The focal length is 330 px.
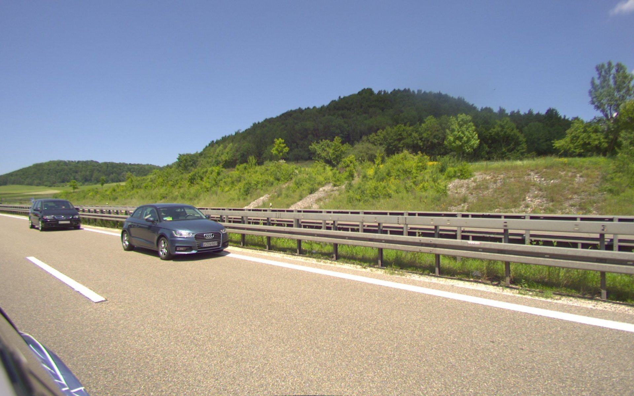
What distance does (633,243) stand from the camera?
5.65 metres

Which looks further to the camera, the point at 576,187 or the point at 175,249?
the point at 576,187

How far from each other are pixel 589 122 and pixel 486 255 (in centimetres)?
5058

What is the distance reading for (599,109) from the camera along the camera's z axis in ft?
140

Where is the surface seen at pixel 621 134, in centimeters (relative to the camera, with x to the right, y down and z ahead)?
(3847, -750, 4088)

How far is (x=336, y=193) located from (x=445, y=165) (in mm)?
13141

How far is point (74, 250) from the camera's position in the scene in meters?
10.2

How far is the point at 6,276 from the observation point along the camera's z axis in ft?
21.9

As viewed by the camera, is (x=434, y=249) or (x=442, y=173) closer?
(x=434, y=249)

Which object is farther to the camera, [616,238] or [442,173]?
[442,173]

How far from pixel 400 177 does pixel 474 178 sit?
26.6 ft

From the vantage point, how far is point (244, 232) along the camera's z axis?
1053 cm

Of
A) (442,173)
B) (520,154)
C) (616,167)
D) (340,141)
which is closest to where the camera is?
(616,167)

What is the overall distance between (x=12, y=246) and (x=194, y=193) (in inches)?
1935

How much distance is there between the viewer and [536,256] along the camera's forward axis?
5.38m

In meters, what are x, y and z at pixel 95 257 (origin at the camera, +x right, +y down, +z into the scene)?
(-5.94, 1.61, 9.02)

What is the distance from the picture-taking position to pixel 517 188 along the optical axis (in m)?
28.1

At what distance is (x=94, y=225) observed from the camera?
21701mm

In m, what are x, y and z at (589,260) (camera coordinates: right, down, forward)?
(4.14, 0.93, 4.92)

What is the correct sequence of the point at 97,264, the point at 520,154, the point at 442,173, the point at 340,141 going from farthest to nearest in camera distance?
the point at 520,154 > the point at 340,141 > the point at 442,173 > the point at 97,264

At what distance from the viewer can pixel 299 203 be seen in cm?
4245

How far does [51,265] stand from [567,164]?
121 feet

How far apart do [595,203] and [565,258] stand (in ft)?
77.7
